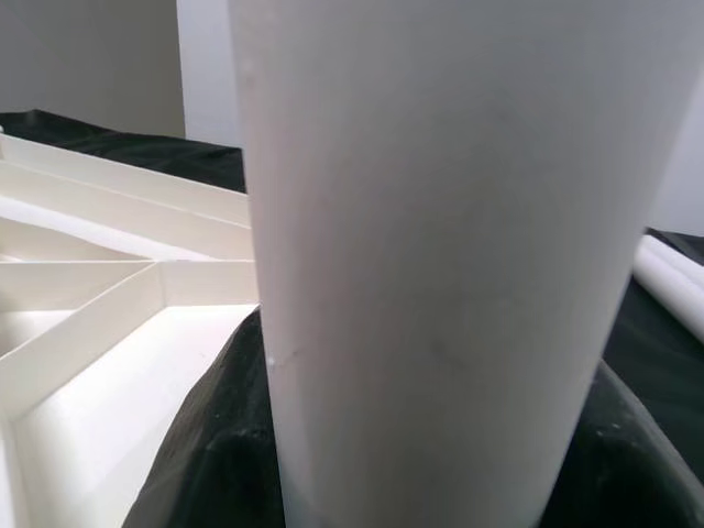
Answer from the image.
1. Can you tell how far the surface at 470,23 is from the camera? Answer in metres. Roughly is fine. Tell me briefly.
It's roughly 0.04 m from the lens.
2. does the camera sit more than 0.11 m from the surface at 580,171
no
3. Camera distance of the surface at 262,373? Answer in metres. Roughly is fine. Tell me briefly.
The surface at 262,373 sits about 0.07 m away.
4. Please tell me the depth of the surface at 641,406 as seen from the camera. Answer in metres. Roughly is fine. Tell me briefly.
I'd estimate 0.06 m.
5. Say whether the surface at 626,399 is located less than 0.089 m from the camera that shot this.
yes
6. Camera-to-surface at 281,477 range? Answer in metres. Roughly is fine. Tell me briefly.
Close to 0.06 m.
